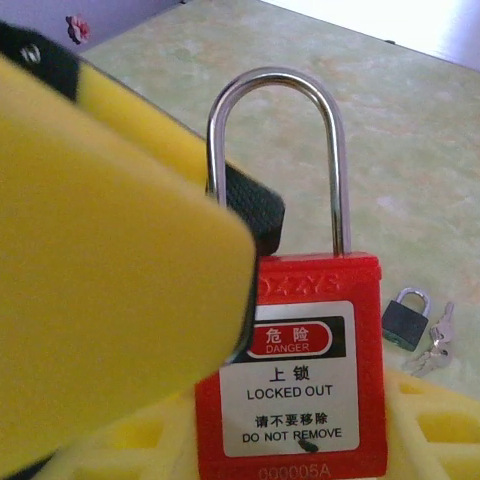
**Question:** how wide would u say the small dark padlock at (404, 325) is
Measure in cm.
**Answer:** 3.1 centimeters

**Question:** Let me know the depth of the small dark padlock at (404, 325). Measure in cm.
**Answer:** 29.3 centimeters

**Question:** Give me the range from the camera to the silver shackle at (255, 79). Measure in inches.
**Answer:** 3.3 inches

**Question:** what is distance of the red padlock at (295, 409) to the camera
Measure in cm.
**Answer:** 7.5 centimeters

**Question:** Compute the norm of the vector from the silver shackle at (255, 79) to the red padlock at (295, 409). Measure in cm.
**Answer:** 6.8 centimeters

